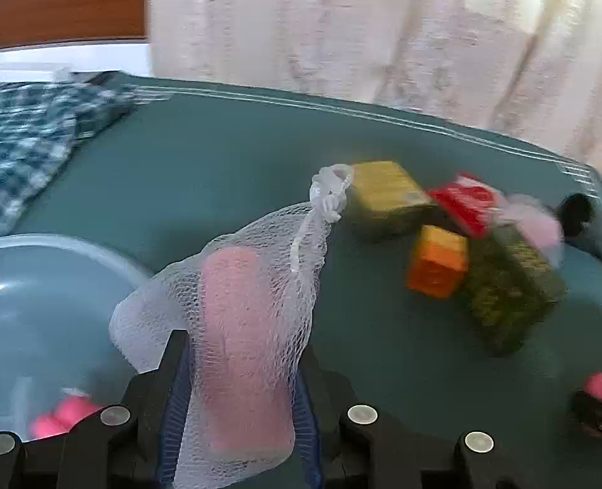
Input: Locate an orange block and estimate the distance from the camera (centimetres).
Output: (x=437, y=263), 25.5 centimetres
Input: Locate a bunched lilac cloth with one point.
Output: Not found
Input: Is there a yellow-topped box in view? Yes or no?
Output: Yes
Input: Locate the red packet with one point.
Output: (x=469, y=200)
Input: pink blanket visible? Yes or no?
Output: No
